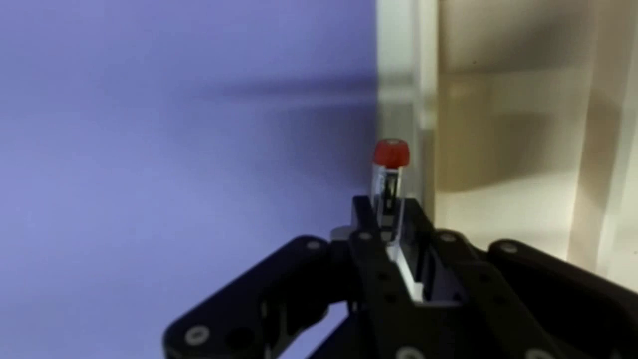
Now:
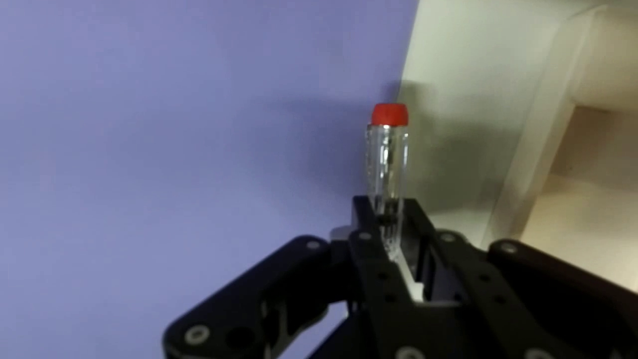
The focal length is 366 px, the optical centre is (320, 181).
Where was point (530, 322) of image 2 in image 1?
on the gripper
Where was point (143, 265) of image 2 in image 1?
[163, 254]
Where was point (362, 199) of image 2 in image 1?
on the gripper
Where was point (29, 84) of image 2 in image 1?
out of view
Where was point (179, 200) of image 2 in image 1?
[181, 175]
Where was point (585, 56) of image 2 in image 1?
out of view
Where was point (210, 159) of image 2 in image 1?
[201, 123]
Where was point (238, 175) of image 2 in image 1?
[234, 133]
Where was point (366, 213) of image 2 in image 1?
on the gripper
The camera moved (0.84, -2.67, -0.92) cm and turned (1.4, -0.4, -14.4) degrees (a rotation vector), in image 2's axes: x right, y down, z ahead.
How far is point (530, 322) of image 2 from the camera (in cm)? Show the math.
Same point in image 1: it moves with the camera, so can't triangulate
Depth: about 7.9 cm
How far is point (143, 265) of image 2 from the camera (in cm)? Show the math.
Same point in image 1: (163, 254)
Lens distortion: small
Without the rotation = (163, 254) rotated by (-1.4, 0.4, 14.4) degrees = (151, 222)
Shift in y = 222 - 265 = -43 px
Pixels from centre = 222 - 181 = 41 px
Depth = (focal length * move down - pixels from centre * move ahead) / shift = (366 * (-2.67) - 41 * (-0.92)) / (-43) = (-977.22 - (-37.72)) / (-43) = -939.5 / (-43) = 21.8 cm
